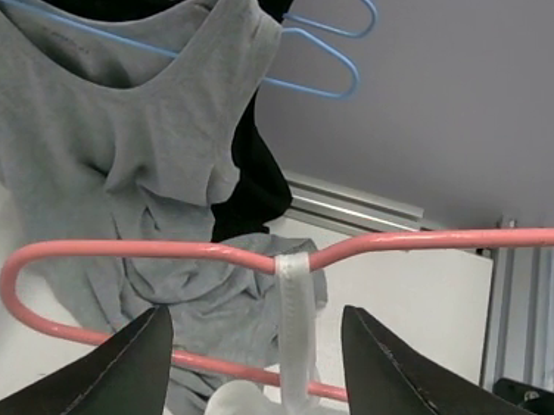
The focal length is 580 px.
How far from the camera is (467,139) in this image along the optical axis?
0.624 meters

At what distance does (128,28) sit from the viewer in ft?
1.292

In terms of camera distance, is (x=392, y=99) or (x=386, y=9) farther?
(x=392, y=99)

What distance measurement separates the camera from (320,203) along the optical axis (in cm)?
66.5

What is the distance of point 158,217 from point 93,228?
71mm

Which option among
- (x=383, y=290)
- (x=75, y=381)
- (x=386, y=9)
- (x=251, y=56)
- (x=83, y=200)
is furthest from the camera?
(x=383, y=290)

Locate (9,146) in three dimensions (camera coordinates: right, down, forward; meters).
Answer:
(-0.238, -0.054, 0.510)

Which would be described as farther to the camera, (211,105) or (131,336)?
(211,105)

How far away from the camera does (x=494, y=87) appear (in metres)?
0.564

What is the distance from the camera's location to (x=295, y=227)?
67.8 cm

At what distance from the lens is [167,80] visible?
0.412 metres

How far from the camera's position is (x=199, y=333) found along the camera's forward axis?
568 millimetres

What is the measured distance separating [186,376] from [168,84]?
10.77 inches

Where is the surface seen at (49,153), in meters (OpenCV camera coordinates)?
(-0.209, -0.049, 0.529)

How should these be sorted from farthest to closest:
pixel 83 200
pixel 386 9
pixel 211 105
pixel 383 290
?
pixel 383 290
pixel 83 200
pixel 386 9
pixel 211 105

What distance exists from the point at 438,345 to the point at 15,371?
1.418ft

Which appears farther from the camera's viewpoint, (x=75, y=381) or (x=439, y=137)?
(x=439, y=137)

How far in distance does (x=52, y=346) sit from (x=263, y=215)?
26.3 centimetres

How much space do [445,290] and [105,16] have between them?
0.447m

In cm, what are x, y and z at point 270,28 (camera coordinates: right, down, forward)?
(-0.4, -10.5, 35.1)

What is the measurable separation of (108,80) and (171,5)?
3.23 inches

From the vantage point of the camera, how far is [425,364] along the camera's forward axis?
0.103 metres

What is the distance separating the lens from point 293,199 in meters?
0.670
